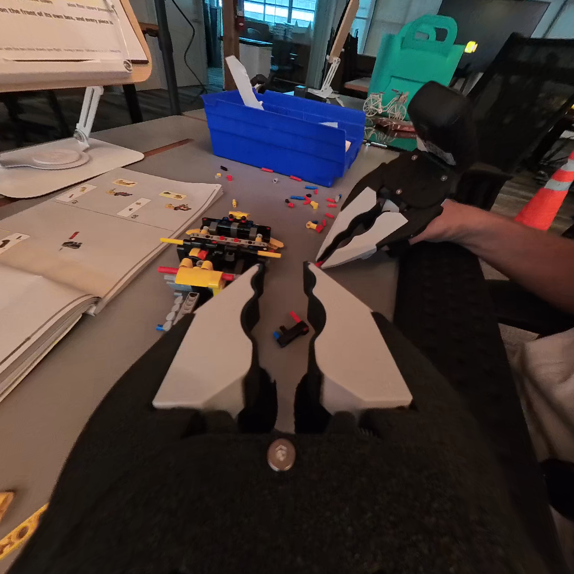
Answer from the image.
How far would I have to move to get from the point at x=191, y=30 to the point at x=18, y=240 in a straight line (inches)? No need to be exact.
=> Roughly 241 in
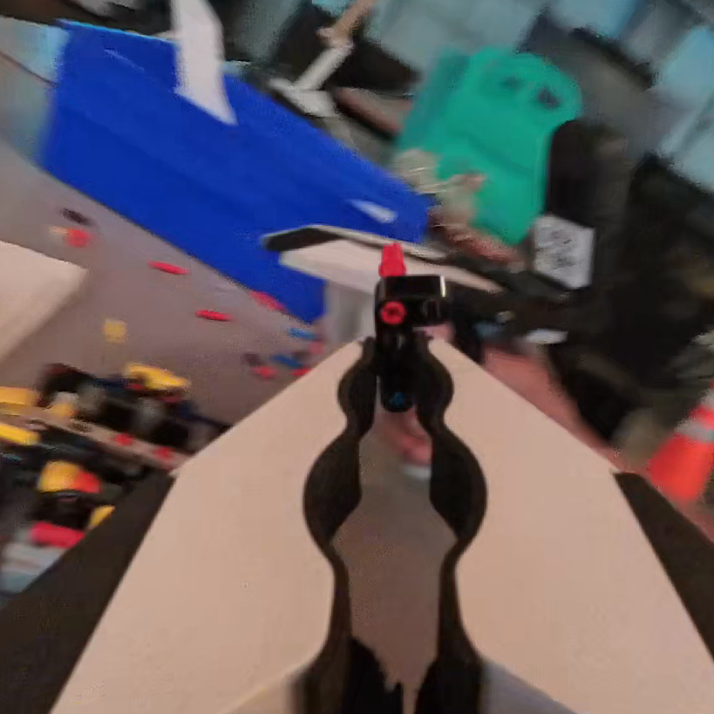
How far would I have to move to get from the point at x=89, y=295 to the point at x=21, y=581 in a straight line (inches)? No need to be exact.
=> Roughly 10 in
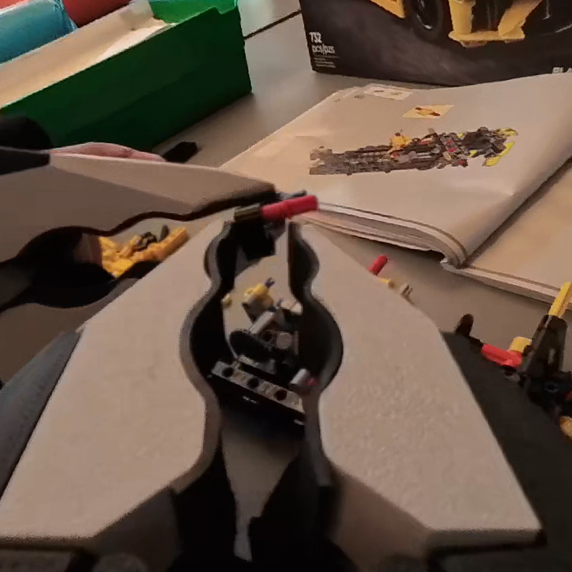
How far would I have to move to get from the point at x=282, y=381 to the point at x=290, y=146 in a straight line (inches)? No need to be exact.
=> Roughly 11 in
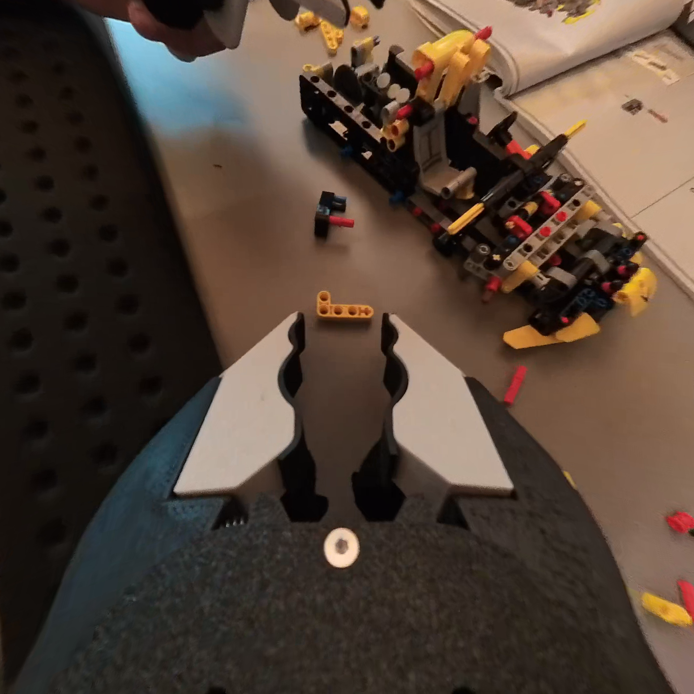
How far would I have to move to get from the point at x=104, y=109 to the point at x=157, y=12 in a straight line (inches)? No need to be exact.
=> Roughly 3 in
